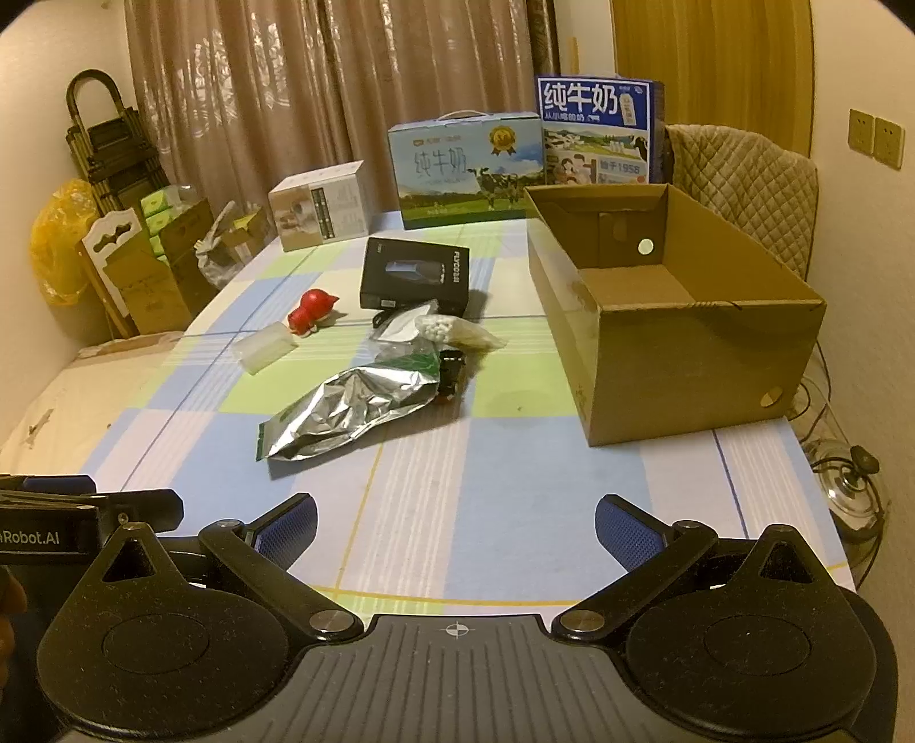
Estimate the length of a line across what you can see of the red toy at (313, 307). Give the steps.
True size ≈ 6.8 cm
Opposite edges: (295, 334), (324, 291)
Apparent size = √((324 − 295)² + (334 − 291)²) = 52 px
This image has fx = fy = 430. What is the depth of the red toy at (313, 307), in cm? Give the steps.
Distance from the camera = focal length × true size ÷ apparent size = 430 × 6.8 ÷ 52 = 56.2 cm
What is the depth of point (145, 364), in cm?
109.3
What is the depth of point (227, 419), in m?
0.426
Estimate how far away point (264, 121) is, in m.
1.397
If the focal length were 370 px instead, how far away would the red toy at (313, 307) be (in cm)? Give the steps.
Distance from the camera = focal length × true size ÷ apparent size = 370 × 6.8 ÷ 52 = 48.4 cm
